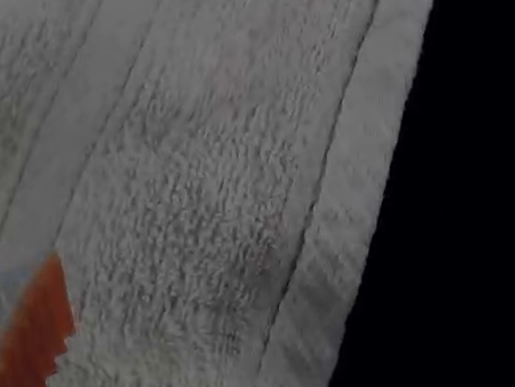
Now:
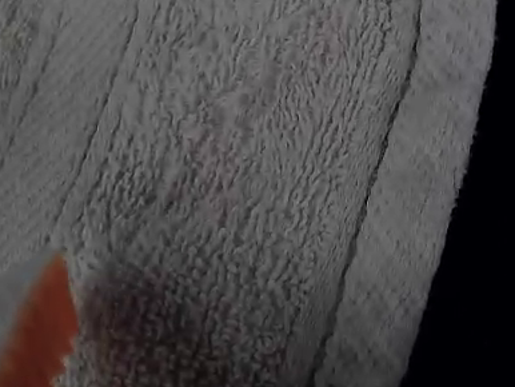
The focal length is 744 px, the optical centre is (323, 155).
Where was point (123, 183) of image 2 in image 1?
[156, 102]
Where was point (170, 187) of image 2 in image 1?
[193, 103]
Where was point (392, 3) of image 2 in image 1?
out of view
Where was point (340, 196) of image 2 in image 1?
[321, 104]
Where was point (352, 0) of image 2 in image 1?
out of view
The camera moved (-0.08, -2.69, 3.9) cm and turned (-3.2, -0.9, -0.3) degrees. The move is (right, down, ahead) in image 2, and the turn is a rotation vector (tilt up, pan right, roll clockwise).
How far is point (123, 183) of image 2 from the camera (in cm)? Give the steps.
In image 1: (156, 102)
Lens distortion: too large to triangulate
Estimated depth ≈ 12.7 cm
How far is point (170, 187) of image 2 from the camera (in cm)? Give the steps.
In image 1: (193, 103)
Lens distortion: small
Corrected for the turn = (193, 103) rotated by (3.2, 0.9, 0.3) degrees = (205, 61)
Disparity in y = 61 - 187 = -126 px
Pixels from centre = 61 - 155 = -94 px
Depth = (focal length × move down - pixels from centre × move ahead) / disparity = (744 × (-2.69) - (-94) × 3.9) / (-126) = (-2001.36 - (-366.6)) / (-126) = -1634.76 / (-126) = 13.0 cm
